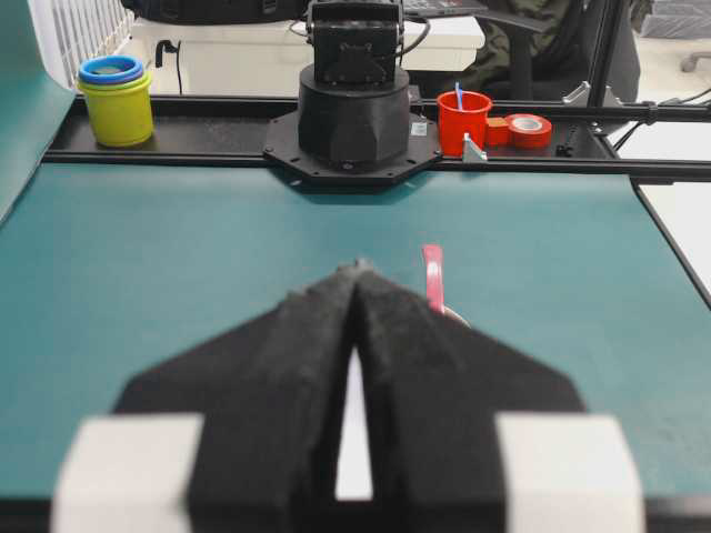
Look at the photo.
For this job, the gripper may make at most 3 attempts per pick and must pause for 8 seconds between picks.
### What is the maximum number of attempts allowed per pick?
3 attempts

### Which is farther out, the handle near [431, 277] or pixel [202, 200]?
pixel [202, 200]

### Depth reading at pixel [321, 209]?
27.9 inches

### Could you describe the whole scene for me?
A gripper is seen from above its fingers, over a mostly clear green tabletop where a pinkish-red strip and part of a pale round object show behind it. Along the far edge is a black rail with a black machine base in the middle, stacked yellow and blue cups on the left, and a red cup and a roll of tape on the right. Behind that are white furniture and dark office items.

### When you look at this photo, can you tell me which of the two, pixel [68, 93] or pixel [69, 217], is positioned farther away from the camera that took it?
pixel [68, 93]

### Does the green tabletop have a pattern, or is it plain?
Plain, solid green

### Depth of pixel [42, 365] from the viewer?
20.5 inches

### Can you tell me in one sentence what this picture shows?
A dark gripper with pale patches reaches over a green work surface, with a black robot base and some colourful cups along the far edge.

